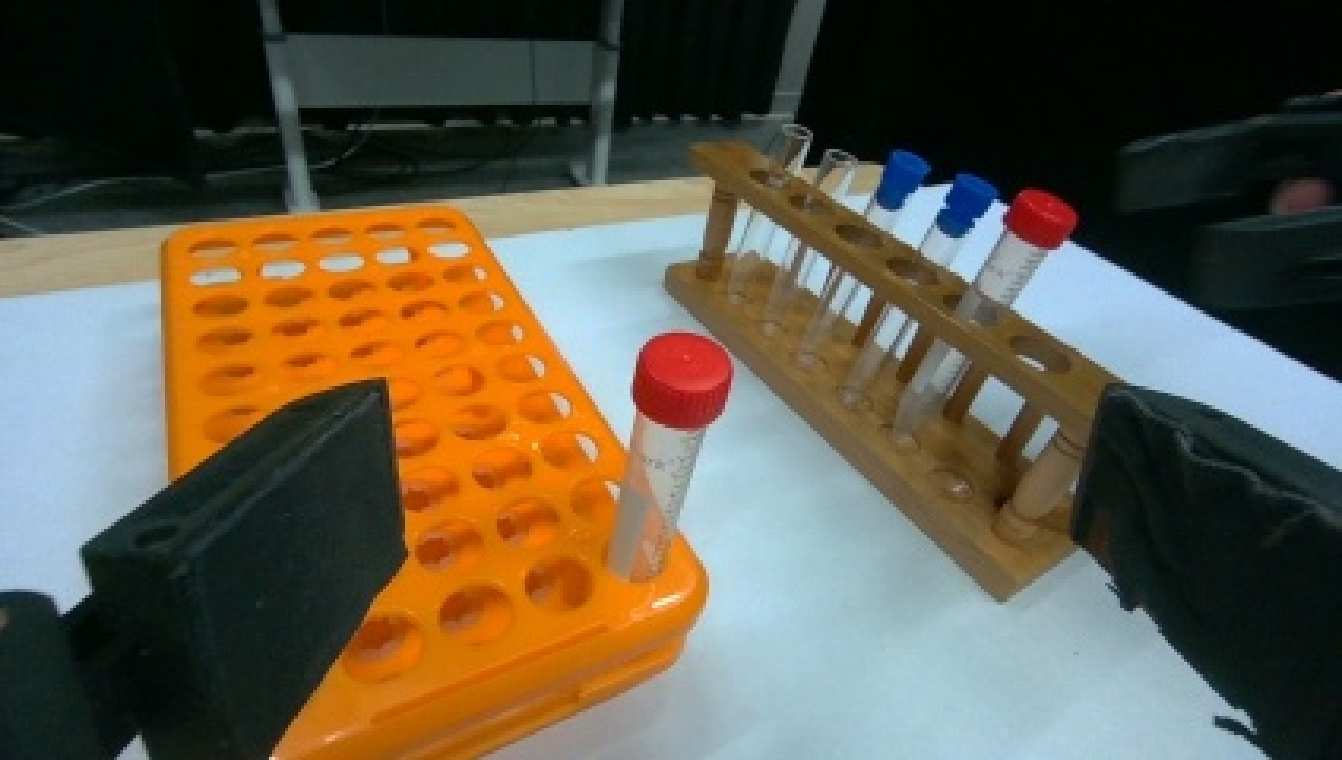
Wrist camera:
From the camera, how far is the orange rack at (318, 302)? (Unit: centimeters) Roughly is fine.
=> 26 cm
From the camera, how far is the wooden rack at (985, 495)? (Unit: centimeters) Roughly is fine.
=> 29 cm
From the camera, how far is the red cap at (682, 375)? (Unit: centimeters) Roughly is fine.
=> 14 cm
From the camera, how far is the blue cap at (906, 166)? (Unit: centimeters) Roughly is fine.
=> 27 cm
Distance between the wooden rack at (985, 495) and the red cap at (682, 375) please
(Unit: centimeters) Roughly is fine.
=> 20 cm
